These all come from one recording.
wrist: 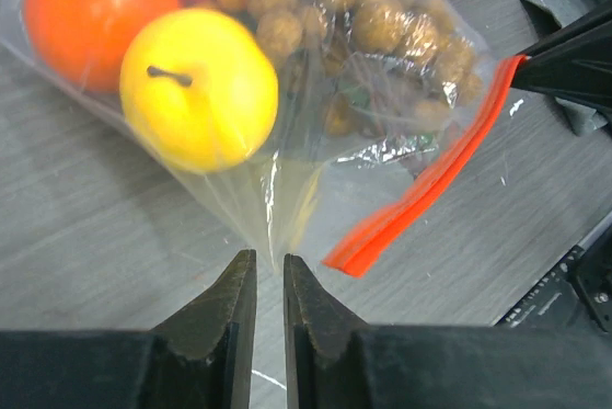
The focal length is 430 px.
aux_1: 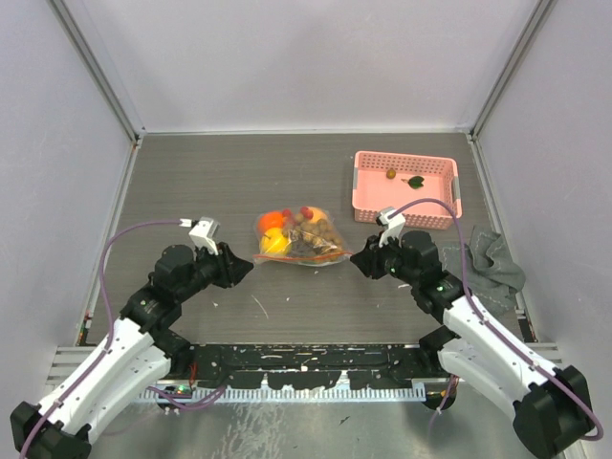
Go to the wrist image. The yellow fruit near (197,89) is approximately seven centimetres in width.
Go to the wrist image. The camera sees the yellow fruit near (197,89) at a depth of nineteen centimetres.
